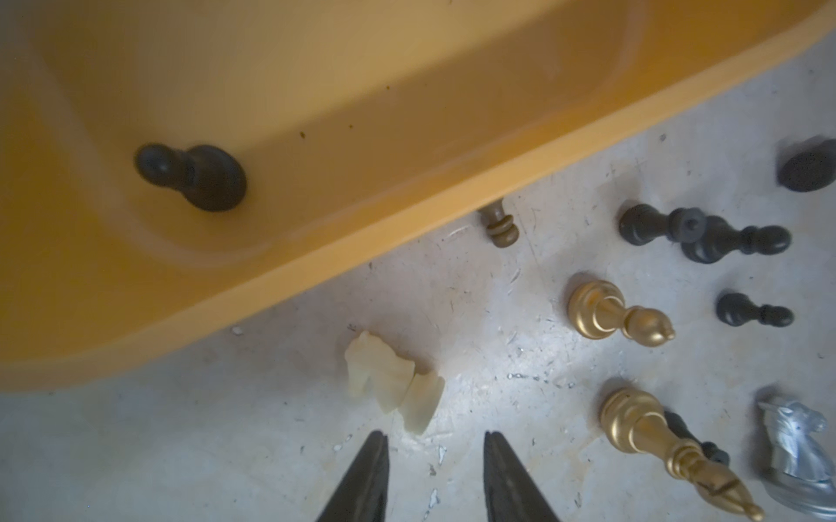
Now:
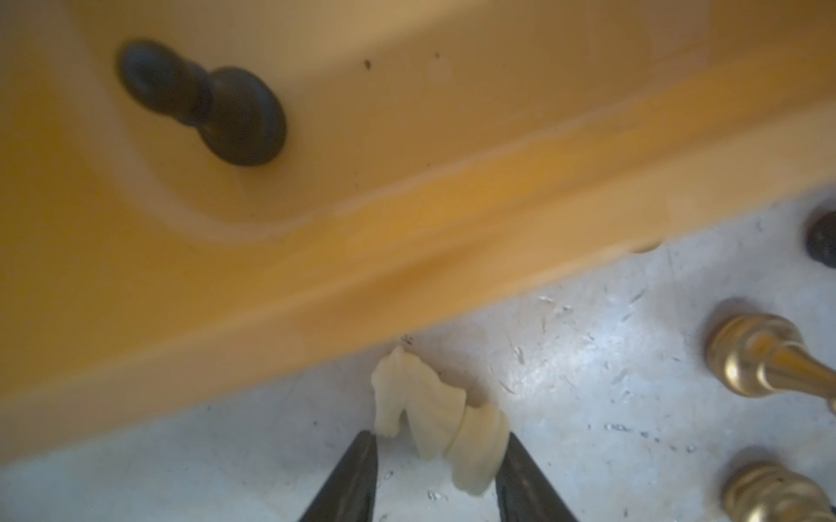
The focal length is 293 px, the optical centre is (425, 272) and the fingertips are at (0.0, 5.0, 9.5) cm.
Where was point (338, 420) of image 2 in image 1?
[305, 397]
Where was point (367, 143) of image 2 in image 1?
[307, 187]
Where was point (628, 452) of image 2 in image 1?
[527, 393]
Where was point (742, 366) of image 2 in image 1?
[584, 316]
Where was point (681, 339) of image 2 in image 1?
[549, 304]
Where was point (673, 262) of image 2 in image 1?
[534, 252]
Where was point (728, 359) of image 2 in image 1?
[577, 313]
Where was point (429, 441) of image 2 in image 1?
[386, 401]
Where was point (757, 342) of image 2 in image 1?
[590, 297]
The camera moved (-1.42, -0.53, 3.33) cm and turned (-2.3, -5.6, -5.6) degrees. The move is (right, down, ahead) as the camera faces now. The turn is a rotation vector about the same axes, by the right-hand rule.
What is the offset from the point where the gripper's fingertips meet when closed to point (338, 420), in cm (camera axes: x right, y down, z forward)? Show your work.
Match in image 1: (305, 397)
Lens distortion: small
Corrected for the turn = (305, 397) rotated by (2.3, 5.6, 5.6) degrees = (328, 369)
Parallax in y = 369 - 420 = -51 px
Pixels from centre = 369 - 272 = 97 px
Depth = (focal length * move down - pixels from centre * move ahead) / parallax = (293 * (-0.53) - 97 * 3.33) / (-51) = (-155.29 - 323.01) / (-51) = -478.3 / (-51) = 9.4 cm
Right of the camera ~ -2.8 cm
Down from the camera ~ 4.4 cm
From the fingertips = (right, down, depth) - fingertips = (-2.8, 4.4, 9.4) - (0.0, 5.0, 9.5) = (-2.8, -0.6, -0.1) cm
Would closing now pinch that exact spot? maybe
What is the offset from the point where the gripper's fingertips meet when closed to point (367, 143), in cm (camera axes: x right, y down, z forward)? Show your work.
Match in image 1: (307, 187)
Lens distortion: small
Corrected for the turn = (307, 187) rotated by (2.3, 5.6, 5.6) degrees = (347, 168)
Parallax in y = 168 - 143 = 25 px
Pixels from centre = 168 - 272 = -104 px
Depth = (focal length * move down - pixels from centre * move ahead) / parallax = (293 * (-0.53) - (-104) * 3.33) / 25 = (-155.29 - (-346.32)) / 25 = 191.03 / 25 = 7.6 cm
Right of the camera ~ -1.5 cm
Down from the camera ~ -3.2 cm
From the fingertips = (right, down, depth) - fingertips = (-1.5, -3.2, 7.6) - (0.0, 5.0, 9.5) = (-1.5, -8.2, -1.9) cm
Would closing now pinch that exact spot? no
